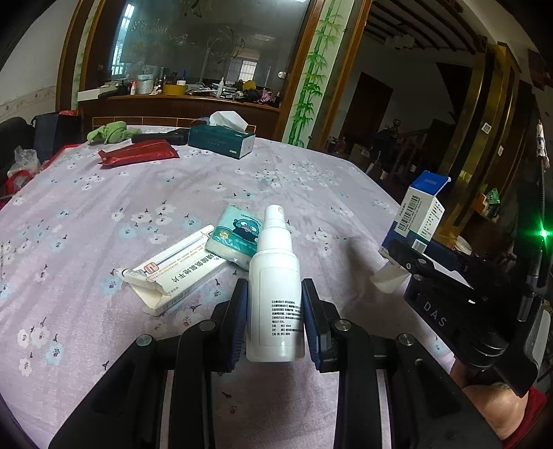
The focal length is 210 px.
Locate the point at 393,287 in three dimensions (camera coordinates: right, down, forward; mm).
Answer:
(120, 58, 187)

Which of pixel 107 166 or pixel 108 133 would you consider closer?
pixel 107 166

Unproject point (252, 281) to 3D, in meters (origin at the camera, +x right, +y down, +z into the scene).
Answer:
(-0.012, 0.027, 0.110)

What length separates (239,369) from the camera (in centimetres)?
12.8

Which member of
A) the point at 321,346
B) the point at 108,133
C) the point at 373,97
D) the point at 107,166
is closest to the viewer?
the point at 321,346

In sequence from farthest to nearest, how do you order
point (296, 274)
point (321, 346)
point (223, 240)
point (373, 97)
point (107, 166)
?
point (373, 97), point (107, 166), point (223, 240), point (296, 274), point (321, 346)

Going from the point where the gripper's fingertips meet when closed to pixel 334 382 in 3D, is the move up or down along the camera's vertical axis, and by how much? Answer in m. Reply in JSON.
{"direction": "down", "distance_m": 0.086}

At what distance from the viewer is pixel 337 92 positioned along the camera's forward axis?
92.1cm

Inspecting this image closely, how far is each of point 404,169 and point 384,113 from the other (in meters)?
2.153

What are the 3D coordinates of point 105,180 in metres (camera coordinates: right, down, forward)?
(-0.281, -0.081, 0.263)

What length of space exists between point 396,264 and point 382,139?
313.8 cm

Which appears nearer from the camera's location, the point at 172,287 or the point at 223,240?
the point at 172,287

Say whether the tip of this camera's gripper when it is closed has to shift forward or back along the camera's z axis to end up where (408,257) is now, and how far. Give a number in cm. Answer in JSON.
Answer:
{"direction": "forward", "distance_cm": 2.0}

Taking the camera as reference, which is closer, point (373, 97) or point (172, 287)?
point (172, 287)

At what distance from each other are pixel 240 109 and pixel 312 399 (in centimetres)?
106.7

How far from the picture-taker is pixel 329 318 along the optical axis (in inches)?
3.33

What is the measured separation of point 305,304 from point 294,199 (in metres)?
0.280

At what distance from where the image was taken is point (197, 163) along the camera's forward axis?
390mm

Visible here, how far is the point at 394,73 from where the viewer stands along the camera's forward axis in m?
3.314

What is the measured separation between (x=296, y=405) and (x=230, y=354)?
0.097 m

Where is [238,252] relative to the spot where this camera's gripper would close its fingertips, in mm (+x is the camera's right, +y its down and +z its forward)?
(-33, -14, 60)

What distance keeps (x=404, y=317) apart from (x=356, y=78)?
5.030 m

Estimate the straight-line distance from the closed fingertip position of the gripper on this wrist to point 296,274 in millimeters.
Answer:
25

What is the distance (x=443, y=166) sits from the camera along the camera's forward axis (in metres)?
1.538

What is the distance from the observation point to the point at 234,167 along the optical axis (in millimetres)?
412

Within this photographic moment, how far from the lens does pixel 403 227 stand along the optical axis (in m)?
0.176

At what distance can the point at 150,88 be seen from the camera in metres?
0.776
